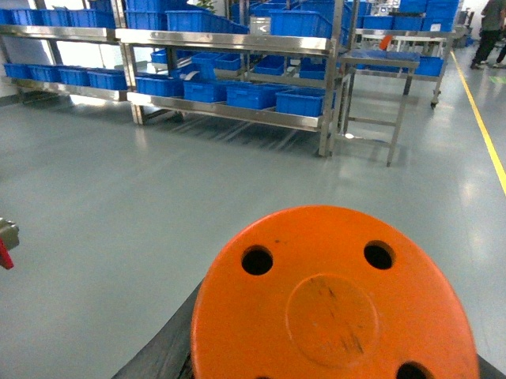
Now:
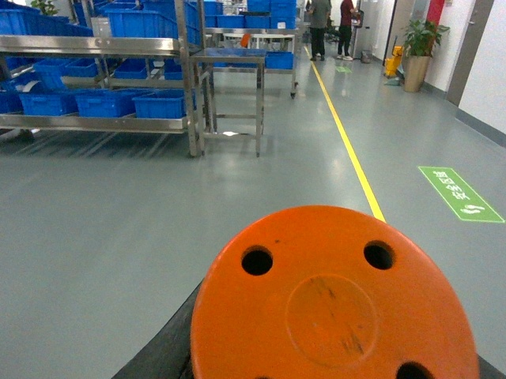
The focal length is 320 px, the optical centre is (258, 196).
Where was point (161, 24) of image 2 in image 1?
[318, 24]
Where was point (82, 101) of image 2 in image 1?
[231, 92]
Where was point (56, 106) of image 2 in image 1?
[209, 95]
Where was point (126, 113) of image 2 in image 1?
[266, 106]
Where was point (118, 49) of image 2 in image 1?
[272, 46]
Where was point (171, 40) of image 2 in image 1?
[323, 40]
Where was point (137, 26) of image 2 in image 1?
[295, 25]
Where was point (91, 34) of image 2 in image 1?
[247, 32]
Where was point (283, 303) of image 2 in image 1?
moved
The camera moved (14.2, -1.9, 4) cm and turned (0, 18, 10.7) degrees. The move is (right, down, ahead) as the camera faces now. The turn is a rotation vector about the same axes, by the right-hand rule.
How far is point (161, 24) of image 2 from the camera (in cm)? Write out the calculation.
Match in image 1: (318, 24)
Lens distortion: small
Without the rotation = (318, 24) rotated by (0, -18, -10.7) degrees = (184, 24)
Parallax in x = 184 − 161 = 23 px
Pixels from centre = 184 − 258 = -74 px
Depth = (focal length × move right − pixels from centre × move ahead) ÷ parallax = (320 × 14.2 − (-74) × 4) ÷ 23 = (4544 − (-296)) ÷ 23 = 4840 ÷ 23 = 210.4 cm
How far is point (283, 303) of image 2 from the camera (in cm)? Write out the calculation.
Match in image 1: it moved, so can't triangulate
Estimated depth ≈ 7.6 cm
